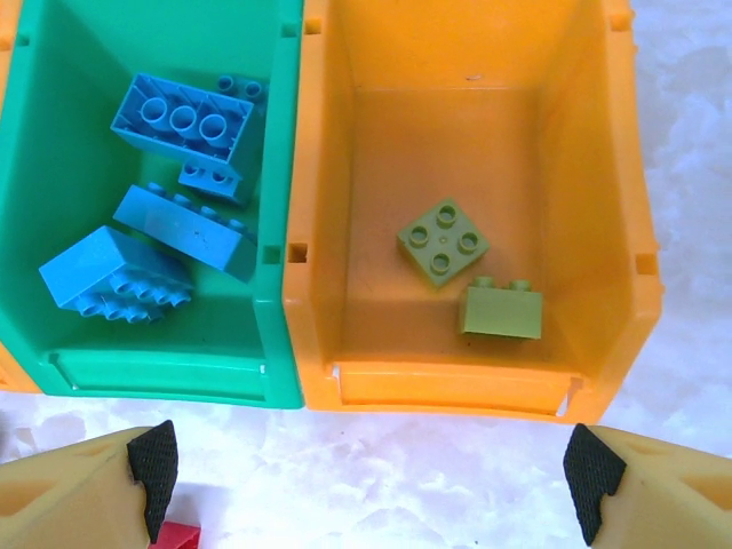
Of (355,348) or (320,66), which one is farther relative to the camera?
(355,348)

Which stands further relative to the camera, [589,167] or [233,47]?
[233,47]

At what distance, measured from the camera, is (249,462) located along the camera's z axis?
0.723 ft

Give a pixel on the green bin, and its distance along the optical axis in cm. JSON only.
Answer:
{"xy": [173, 371], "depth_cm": 18.8}

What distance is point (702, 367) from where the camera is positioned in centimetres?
20.7

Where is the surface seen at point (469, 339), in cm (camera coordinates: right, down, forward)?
(5.0, 2.9, 21.7)

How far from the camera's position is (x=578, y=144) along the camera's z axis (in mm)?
190

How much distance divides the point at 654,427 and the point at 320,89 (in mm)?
207

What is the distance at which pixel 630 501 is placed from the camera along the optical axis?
0.236 feet

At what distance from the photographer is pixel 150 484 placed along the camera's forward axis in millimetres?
86

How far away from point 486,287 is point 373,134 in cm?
10.6

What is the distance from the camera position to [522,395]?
177 millimetres

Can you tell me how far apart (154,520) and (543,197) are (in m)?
0.210

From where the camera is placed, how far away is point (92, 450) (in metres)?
0.079

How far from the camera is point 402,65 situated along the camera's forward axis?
8.87 inches

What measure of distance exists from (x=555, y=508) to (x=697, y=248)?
14.2 cm

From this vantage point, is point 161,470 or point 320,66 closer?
point 161,470

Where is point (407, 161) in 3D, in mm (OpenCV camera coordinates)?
(22, -62, 236)
